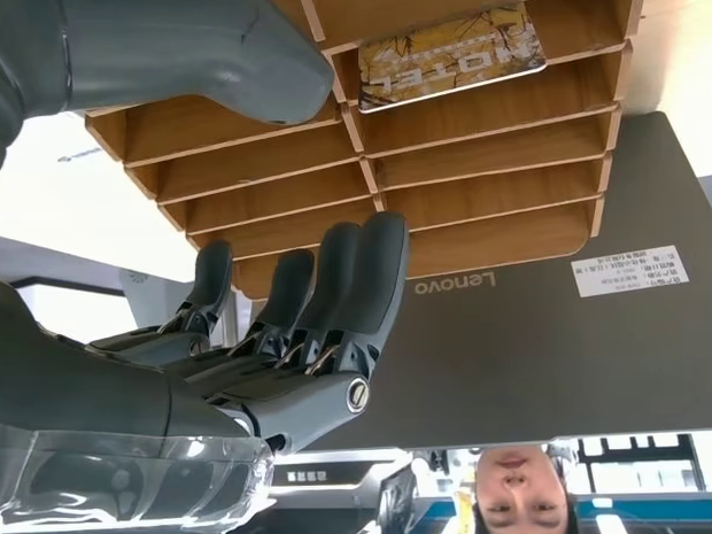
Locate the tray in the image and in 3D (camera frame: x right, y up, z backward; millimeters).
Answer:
[480,185], at (57, 38, -234)

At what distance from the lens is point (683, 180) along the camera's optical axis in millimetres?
346

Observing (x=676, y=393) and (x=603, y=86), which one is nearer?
(x=603, y=86)

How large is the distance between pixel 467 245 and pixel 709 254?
172 millimetres

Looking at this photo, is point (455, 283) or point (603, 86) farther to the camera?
point (455, 283)

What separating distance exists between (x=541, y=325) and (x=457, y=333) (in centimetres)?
5.3

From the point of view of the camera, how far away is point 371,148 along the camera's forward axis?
0.201 m

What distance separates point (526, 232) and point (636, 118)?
0.207m

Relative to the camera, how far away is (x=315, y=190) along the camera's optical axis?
23.0 centimetres

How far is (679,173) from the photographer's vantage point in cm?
34.9

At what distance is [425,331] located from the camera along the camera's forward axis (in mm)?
354

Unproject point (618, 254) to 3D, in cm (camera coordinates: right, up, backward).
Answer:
(17.1, 0.8, -33.4)

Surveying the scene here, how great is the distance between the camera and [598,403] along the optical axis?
0.962ft

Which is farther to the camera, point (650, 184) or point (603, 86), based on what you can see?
point (650, 184)

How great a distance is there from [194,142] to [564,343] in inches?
9.81

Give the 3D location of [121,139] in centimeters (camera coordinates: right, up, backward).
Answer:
(-9.9, 5.4, -20.2)

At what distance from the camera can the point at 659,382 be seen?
0.289 meters

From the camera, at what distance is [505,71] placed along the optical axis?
0.135 meters

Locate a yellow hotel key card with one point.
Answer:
[450,53]
